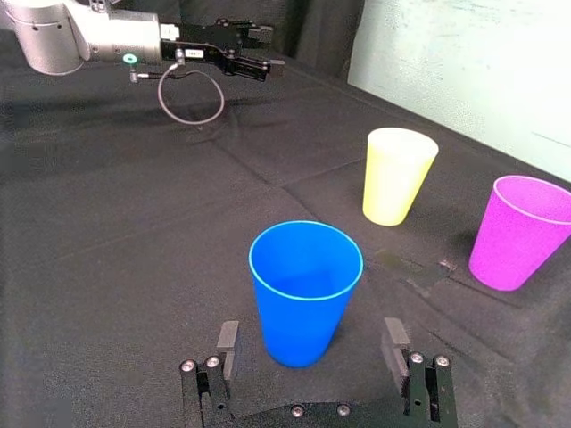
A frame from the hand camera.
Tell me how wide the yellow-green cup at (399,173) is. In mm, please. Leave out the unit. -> 54
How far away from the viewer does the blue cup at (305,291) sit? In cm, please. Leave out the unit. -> 25.1
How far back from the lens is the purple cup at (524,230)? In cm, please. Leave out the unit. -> 25.1
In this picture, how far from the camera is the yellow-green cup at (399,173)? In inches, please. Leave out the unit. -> 12.1
